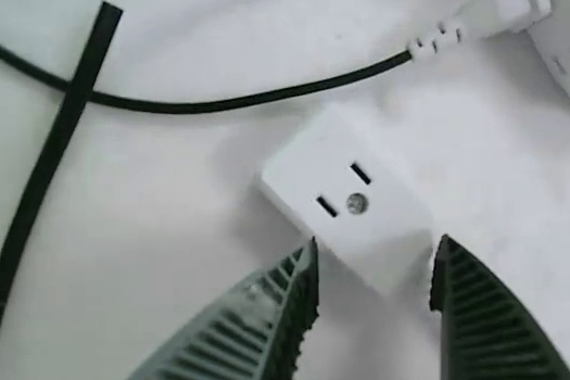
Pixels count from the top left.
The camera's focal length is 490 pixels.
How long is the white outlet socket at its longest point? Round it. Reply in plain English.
I'd guess 5 cm.

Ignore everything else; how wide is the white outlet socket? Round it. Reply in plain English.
I'd say 3 cm.

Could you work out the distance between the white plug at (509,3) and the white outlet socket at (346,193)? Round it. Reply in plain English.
Estimated: 8 cm.

